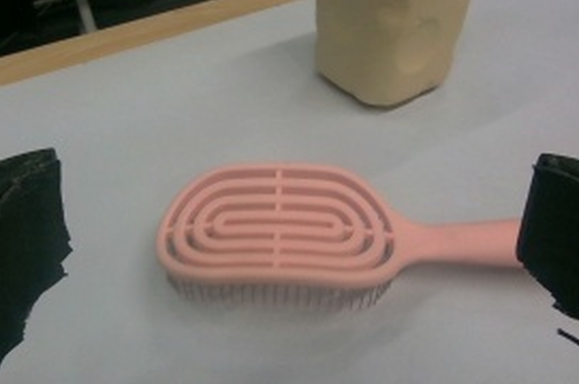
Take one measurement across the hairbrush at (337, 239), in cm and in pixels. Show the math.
True span: about 6.9 cm
Opposite edges: (337, 169), (337, 308)
Span in the image = 308 - 169 = 139 px
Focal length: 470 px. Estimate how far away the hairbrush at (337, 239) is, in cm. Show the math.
Distance = focal length * true span / span in the image = 470 * 6.9 / 139 = 23.3 cm
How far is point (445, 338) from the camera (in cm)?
20.8
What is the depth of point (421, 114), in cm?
33.0
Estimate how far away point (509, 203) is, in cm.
26.5
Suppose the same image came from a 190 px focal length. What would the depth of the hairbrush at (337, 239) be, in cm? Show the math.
Distance = focal length * true span / span in the image = 190 * 6.9 / 139 = 9.4 cm
